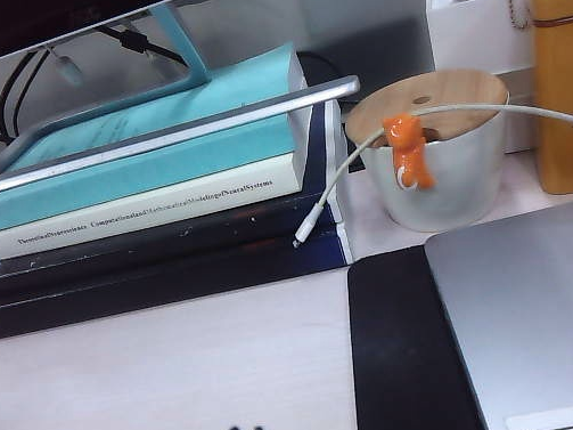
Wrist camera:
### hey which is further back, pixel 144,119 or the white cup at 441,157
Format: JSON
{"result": "pixel 144,119"}

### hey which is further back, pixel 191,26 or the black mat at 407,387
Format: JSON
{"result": "pixel 191,26"}

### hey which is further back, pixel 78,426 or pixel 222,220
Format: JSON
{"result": "pixel 222,220"}

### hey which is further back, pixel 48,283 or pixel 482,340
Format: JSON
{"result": "pixel 48,283"}

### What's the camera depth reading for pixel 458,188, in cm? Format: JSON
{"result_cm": 33.4}

